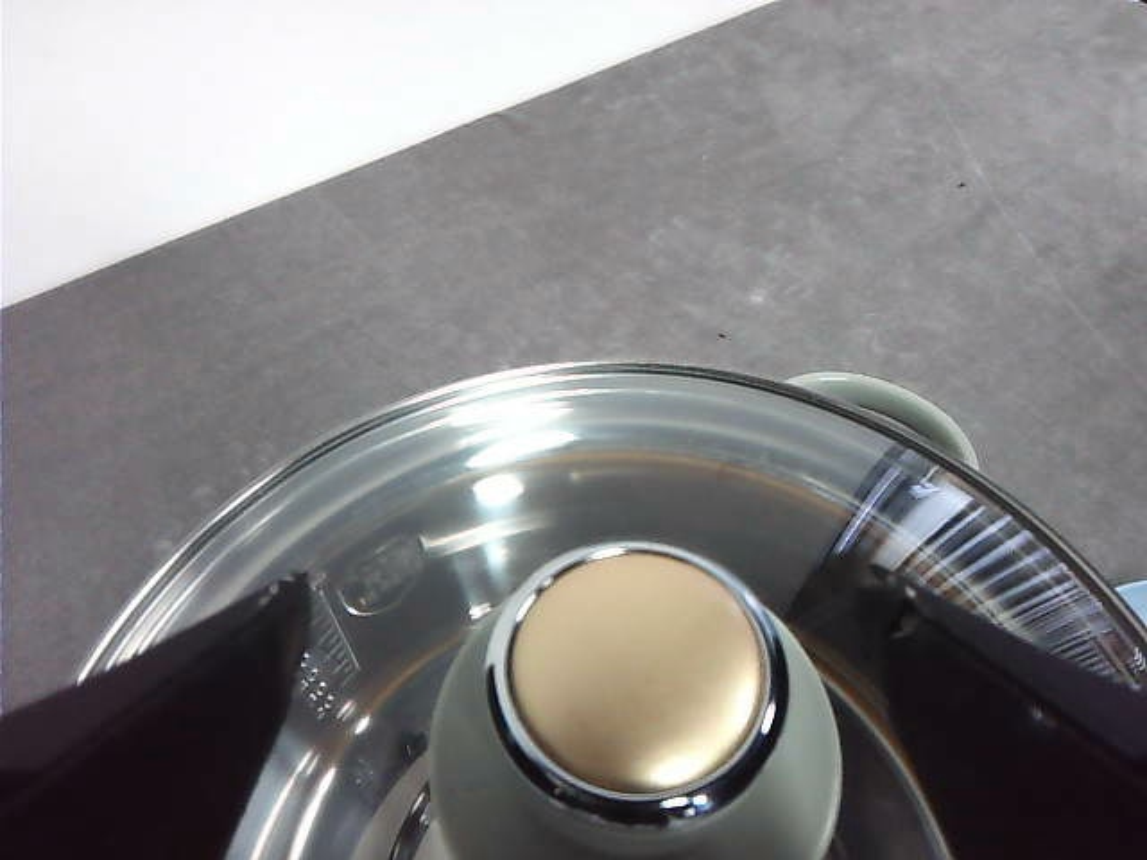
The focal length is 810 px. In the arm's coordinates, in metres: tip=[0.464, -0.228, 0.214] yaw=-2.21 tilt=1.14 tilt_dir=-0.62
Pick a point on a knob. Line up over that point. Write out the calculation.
Knob: pixel (637, 688)
Spot straight below the gripper: (587, 598)
Error right in the picture: about 0.008 m
Error up in the picture: about -0.015 m
Picture right, in the arm's axes = (cos(yaw), sin(yaw)) = (cos(-2.21), sin(-2.21)) = (-0.597, -0.803)
Picture up, in the arm's axes = (-sin(yaw), cos(yaw)) = (0.803, -0.597)
Move = error right * picture right + error up * picture up = 0.008 * (-0.597, -0.803) + (-0.015) * (0.803, -0.597) = (-0.017, 0.003) m
Target = tip + move = (0.464, -0.228) + (-0.017, 0.003) = (0.447, -0.225) m
Distance to move = sqrt((-0.017)^2 + 0.003^2) = 0.017 m
Lined up to begin with (within 0.02 m)? 0.017 < 0.02, so yes
